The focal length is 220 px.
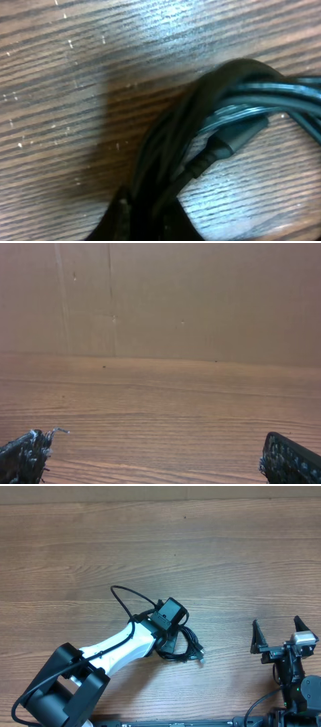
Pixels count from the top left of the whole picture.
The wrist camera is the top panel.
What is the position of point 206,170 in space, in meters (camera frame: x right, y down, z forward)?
(0.020, 0.022, 0.097)

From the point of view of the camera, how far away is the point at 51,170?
93 millimetres

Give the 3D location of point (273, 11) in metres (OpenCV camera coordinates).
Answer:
(0.043, -0.042, 0.085)

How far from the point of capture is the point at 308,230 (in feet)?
0.352

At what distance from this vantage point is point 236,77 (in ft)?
0.272

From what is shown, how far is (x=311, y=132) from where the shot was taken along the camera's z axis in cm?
9.2

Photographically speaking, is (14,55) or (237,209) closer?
(14,55)

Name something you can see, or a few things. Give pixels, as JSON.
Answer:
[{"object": "cords", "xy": [250, 101]}]

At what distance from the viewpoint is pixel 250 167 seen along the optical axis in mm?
98

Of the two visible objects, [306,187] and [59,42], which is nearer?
[59,42]

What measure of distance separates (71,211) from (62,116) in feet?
0.145

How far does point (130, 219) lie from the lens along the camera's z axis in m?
0.072

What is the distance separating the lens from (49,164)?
92mm

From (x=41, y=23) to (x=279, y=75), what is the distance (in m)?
0.094

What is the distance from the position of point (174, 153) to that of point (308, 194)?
70mm

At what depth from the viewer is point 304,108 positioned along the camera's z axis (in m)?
0.086

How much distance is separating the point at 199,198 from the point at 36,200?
74 millimetres
